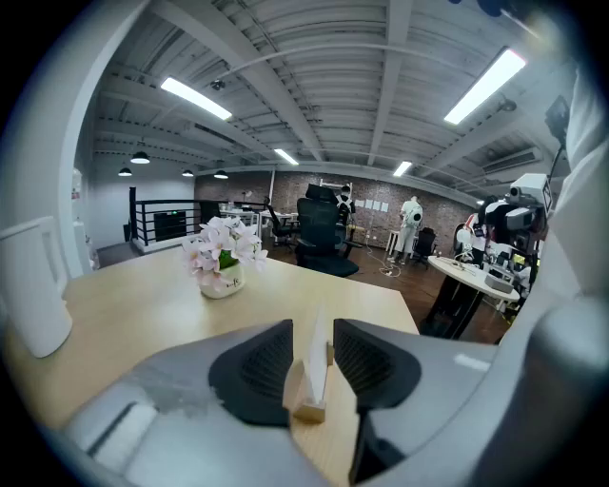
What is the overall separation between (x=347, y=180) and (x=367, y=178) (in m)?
0.624

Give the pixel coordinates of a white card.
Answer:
(317, 354)

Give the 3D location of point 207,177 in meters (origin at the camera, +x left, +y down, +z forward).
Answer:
(4.119, -2.862, 4.965)

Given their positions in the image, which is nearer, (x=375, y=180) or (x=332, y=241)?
(x=332, y=241)

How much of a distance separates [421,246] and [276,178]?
5018mm

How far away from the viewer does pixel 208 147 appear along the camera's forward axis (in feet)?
11.657

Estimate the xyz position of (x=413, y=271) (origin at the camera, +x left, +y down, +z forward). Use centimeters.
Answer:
(-240.4, 58.2, 278.4)

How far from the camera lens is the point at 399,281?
2288 millimetres

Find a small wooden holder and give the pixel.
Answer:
[306,407]

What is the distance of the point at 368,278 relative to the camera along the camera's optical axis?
2.300 metres

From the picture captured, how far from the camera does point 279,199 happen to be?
494.0 centimetres

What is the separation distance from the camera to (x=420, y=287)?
6.886 feet

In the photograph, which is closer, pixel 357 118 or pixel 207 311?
pixel 207 311

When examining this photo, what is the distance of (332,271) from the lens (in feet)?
3.813

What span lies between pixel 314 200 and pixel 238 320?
1.348 meters

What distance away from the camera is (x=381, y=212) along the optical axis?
13.488 feet

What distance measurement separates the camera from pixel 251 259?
1.065 feet

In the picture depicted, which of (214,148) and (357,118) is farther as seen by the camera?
(214,148)

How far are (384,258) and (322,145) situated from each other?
3.534m
